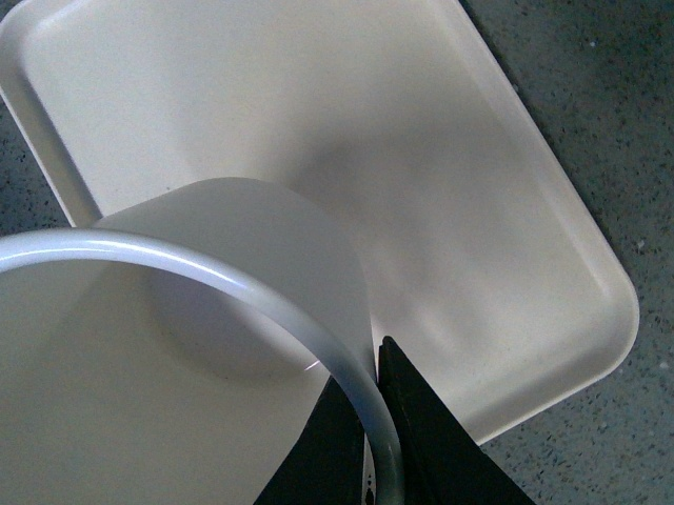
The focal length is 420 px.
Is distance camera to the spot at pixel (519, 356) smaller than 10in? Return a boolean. true
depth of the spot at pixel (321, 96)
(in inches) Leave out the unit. 7.9
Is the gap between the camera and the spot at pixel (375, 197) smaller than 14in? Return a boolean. true
